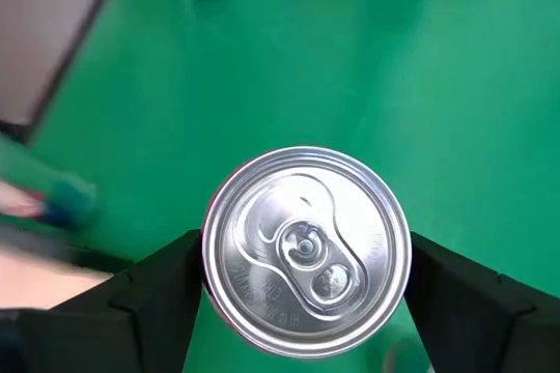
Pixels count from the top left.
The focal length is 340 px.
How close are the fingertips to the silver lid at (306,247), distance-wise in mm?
about 19 mm
